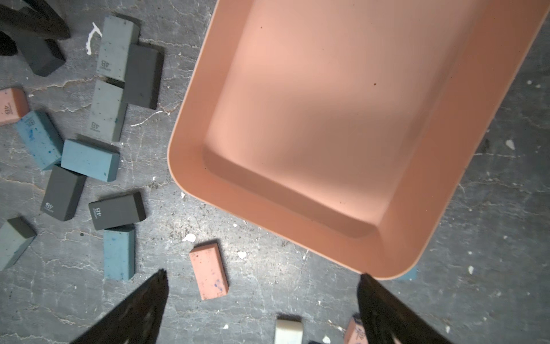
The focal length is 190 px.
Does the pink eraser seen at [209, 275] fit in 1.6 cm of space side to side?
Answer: No.
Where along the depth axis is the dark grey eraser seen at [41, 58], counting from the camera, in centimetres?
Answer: 16.1
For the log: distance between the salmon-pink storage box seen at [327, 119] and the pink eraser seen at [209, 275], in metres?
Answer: 0.166
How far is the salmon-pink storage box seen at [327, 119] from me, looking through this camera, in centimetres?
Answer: 16.4
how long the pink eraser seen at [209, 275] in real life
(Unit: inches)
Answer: 1.9
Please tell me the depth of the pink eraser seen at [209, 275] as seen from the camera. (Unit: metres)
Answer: 0.175
